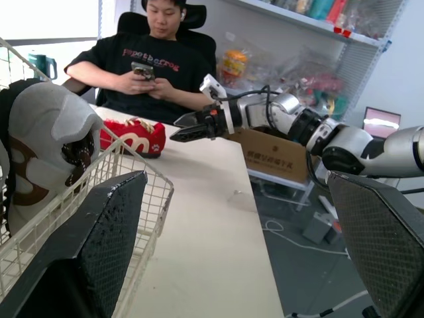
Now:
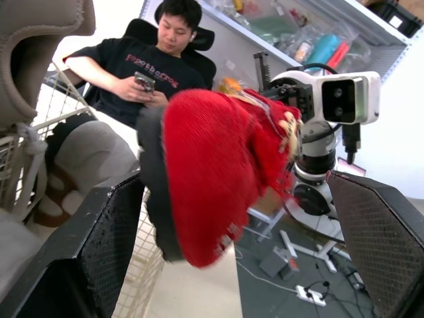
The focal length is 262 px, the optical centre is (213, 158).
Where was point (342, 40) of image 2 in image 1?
out of view
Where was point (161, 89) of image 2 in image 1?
[163, 75]
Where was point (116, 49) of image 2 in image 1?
[112, 47]
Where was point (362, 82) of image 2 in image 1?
out of view
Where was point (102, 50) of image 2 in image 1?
[98, 51]
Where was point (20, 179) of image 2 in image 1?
out of view
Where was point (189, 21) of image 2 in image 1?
[175, 0]
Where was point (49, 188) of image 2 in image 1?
[13, 164]
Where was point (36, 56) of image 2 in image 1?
out of view
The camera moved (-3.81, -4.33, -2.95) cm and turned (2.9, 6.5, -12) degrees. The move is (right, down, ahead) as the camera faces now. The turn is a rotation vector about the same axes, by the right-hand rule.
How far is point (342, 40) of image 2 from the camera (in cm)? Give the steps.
Same point in image 1: out of view, so can't triangulate
Estimated depth ≈ 133.8 cm
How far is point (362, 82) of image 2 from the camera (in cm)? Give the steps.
Same point in image 1: out of view, so can't triangulate
Estimated depth ≈ 22.2 cm
